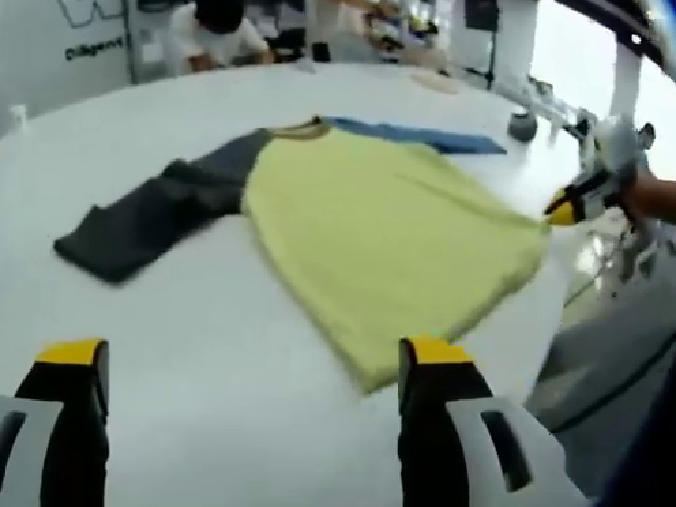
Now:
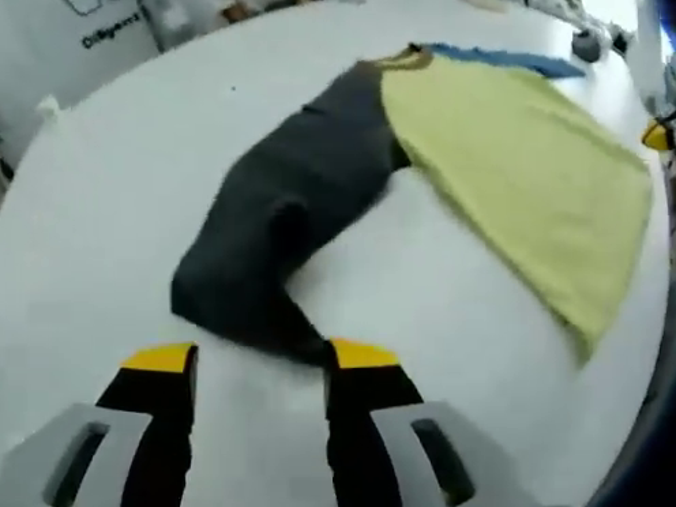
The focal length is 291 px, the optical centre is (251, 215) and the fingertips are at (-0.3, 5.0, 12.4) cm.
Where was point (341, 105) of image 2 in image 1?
[219, 162]
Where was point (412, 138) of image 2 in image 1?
[254, 194]
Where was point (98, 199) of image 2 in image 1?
[32, 204]
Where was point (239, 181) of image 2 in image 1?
[116, 207]
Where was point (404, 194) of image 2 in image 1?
[223, 234]
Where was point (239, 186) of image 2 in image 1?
[116, 208]
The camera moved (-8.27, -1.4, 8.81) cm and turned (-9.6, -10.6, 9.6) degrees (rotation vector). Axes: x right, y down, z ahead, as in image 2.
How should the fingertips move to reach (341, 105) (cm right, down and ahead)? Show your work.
Same point in image 1: (219, 162)
Lens distortion: too large to triangulate
Depth ≈ 27.9 cm
Right of the camera ≈ 9.4 cm
Down from the camera ≈ -11.5 cm
From the fingertips = (right, down, depth) - fingertips = (9.4, -11.5, 27.9) - (-0.3, 5.0, 12.4) = (9.7, -16.5, 15.5) cm
Between the fingers? no
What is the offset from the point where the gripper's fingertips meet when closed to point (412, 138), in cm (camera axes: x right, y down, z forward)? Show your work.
Same point in image 1: (254, 194)
Lens distortion: too large to triangulate
Depth ≈ 21.6 cm
Right of the camera ≈ 13.8 cm
Down from the camera ≈ -6.6 cm
From the fingertips = (right, down, depth) - fingertips = (13.8, -6.6, 21.6) - (-0.3, 5.0, 12.4) = (14.1, -11.6, 9.2) cm
Between the fingers? no
